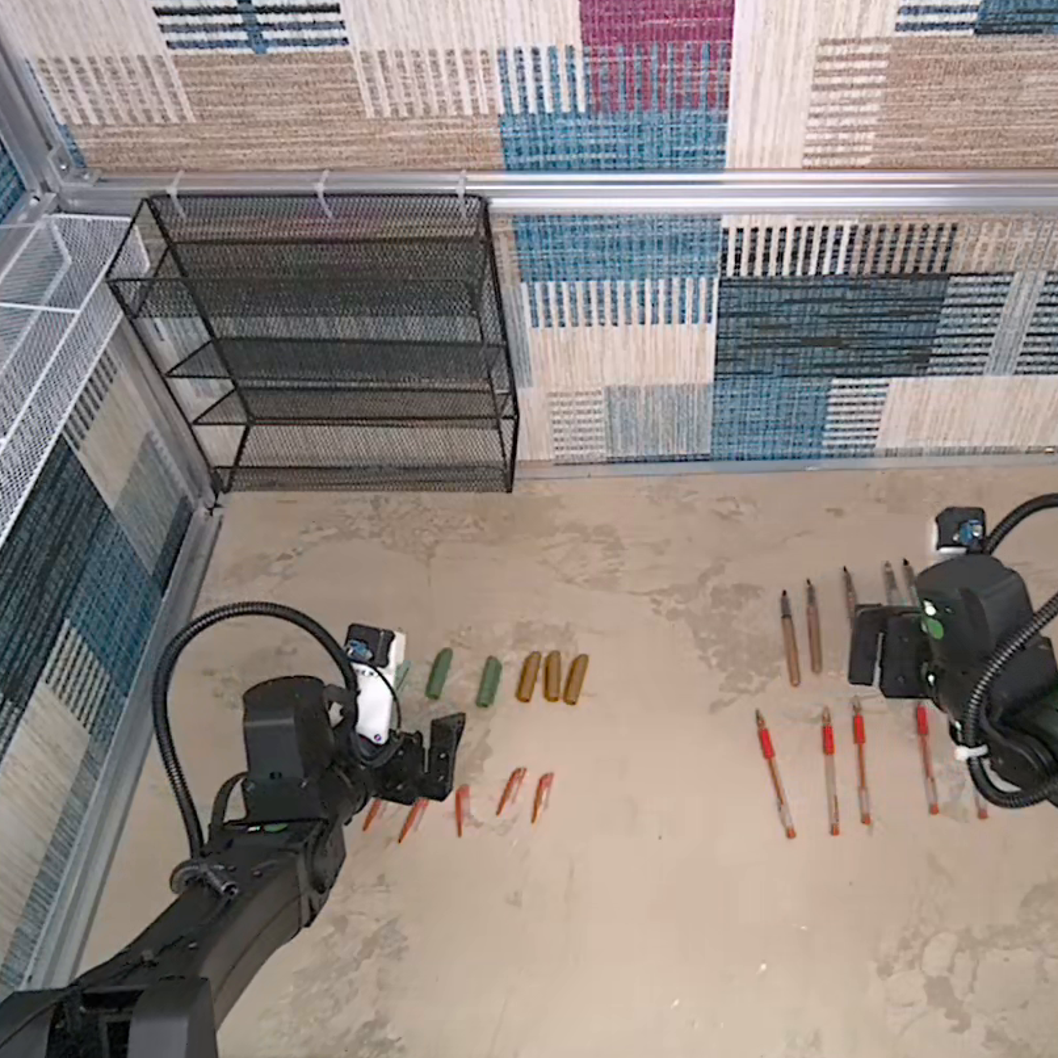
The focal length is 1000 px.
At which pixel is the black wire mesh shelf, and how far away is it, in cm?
(315, 343), 111.3 cm
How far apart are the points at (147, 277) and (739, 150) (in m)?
0.574
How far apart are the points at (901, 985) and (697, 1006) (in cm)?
17.4
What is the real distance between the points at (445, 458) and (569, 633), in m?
0.312
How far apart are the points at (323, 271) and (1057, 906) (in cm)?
94.3
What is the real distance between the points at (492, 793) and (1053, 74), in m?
0.837
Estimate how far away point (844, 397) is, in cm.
119.9
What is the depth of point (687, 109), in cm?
91.7
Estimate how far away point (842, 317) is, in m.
1.108
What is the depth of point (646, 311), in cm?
110.4
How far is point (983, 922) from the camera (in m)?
0.878
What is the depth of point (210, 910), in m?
0.549
